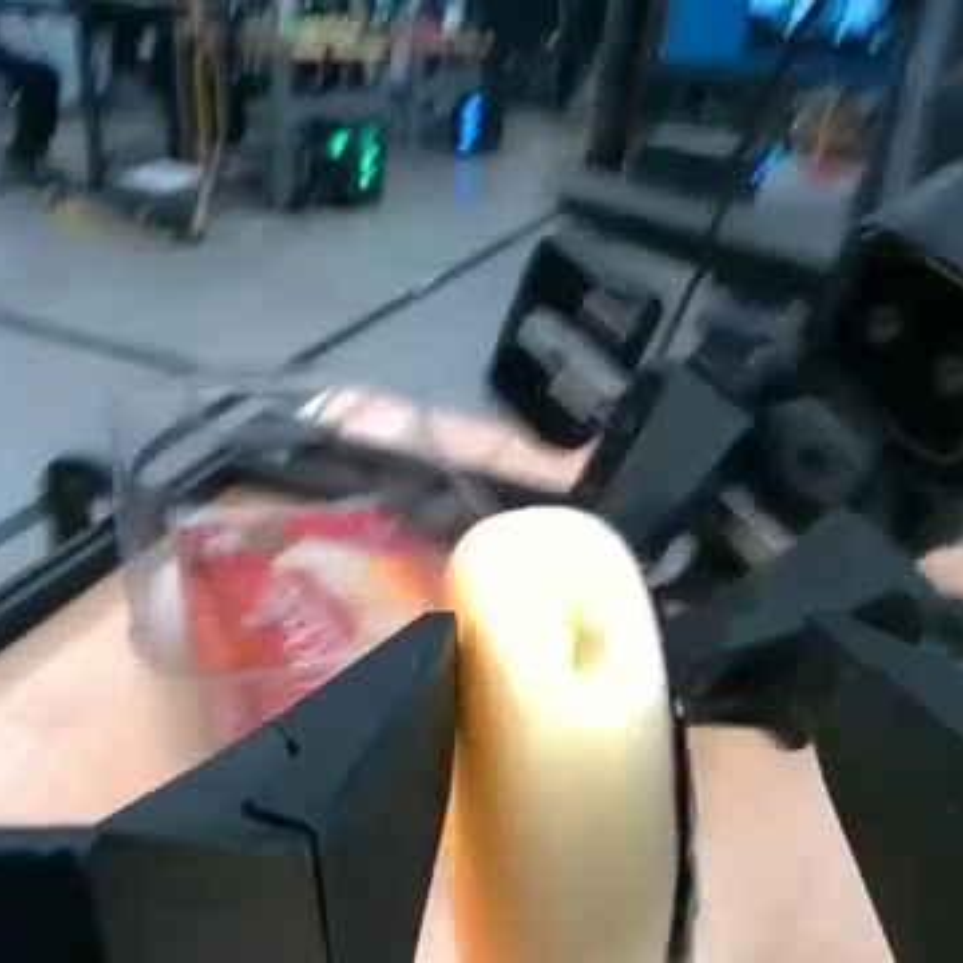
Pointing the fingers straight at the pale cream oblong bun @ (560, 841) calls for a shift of 0.009 m to the left and 0.016 m down.
